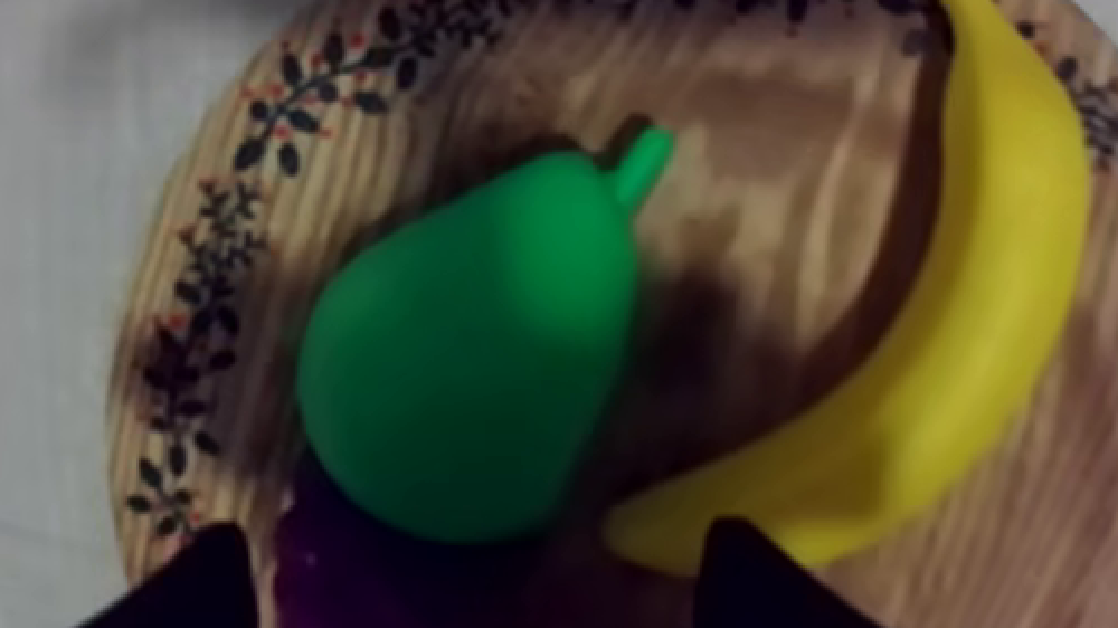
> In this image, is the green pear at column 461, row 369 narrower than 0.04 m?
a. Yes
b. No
b. No
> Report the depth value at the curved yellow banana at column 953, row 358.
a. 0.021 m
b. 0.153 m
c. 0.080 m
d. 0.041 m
b. 0.153 m
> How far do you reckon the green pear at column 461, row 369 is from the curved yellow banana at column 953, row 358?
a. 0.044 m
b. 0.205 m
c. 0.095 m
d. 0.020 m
c. 0.095 m
